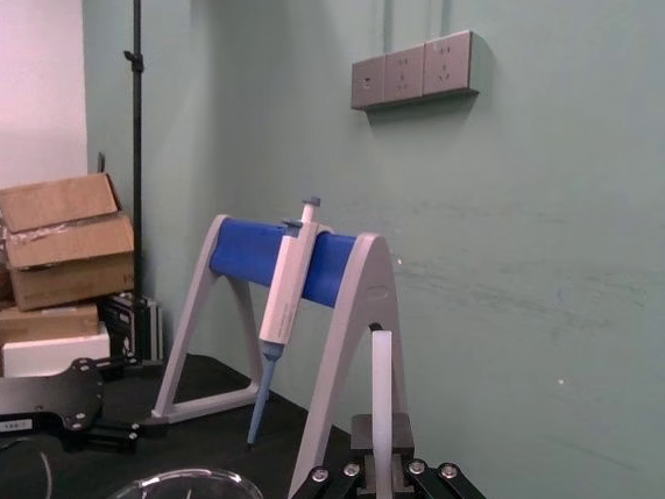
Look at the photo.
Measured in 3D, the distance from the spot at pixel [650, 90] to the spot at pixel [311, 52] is 685 millimetres.
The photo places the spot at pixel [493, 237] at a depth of 711 millimetres.
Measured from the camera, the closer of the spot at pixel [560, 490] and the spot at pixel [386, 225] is the spot at pixel [560, 490].
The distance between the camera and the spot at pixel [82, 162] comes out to 2322 millimetres.
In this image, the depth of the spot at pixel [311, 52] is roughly 1020 millimetres.
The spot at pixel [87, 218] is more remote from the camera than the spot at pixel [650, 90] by 1123 millimetres.
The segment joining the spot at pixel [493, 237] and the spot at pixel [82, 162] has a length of 2233 millimetres.
